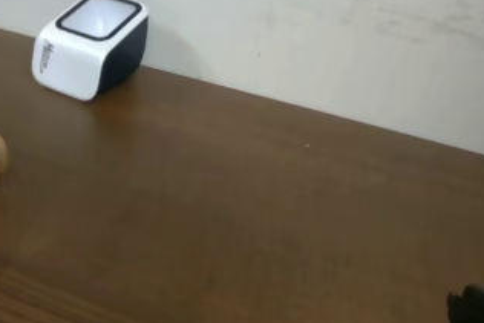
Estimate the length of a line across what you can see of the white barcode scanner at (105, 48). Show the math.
Real size ≈ 11.8 cm
Edges: (43, 28), (139, 60)
Size in pixels = √((139 − 43)² + (60 − 28)²) = 101 px
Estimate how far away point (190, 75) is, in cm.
66.1
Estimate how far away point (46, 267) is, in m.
0.331
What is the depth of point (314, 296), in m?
0.348
